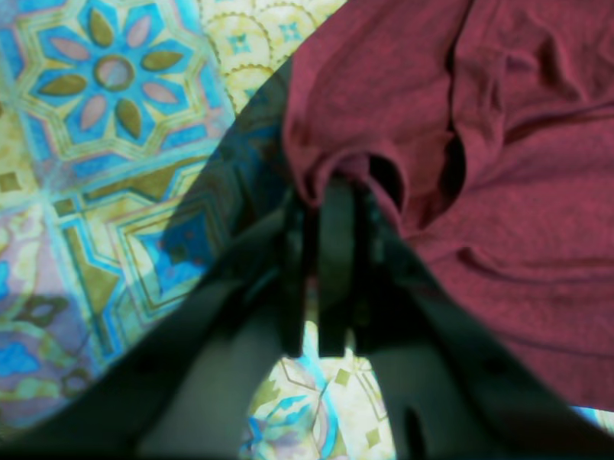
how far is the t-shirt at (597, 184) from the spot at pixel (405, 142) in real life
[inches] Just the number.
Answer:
4.8
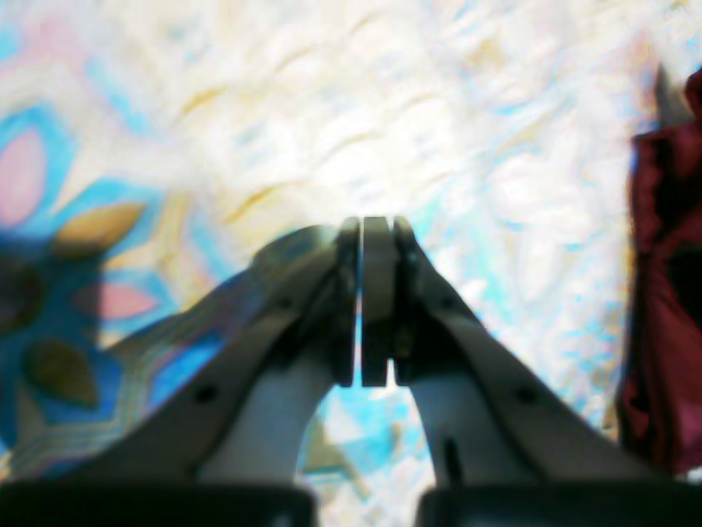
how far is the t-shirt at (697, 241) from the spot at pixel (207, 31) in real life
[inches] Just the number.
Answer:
10.7
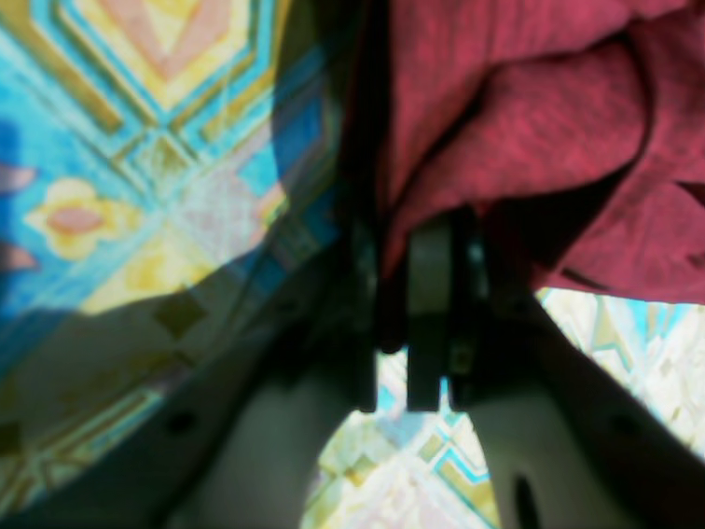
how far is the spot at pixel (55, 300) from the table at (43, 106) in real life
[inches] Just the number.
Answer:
1.2
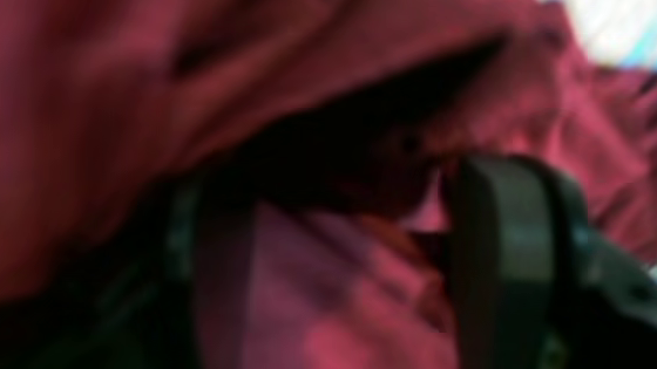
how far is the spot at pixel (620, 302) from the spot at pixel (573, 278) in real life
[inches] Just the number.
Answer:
0.3
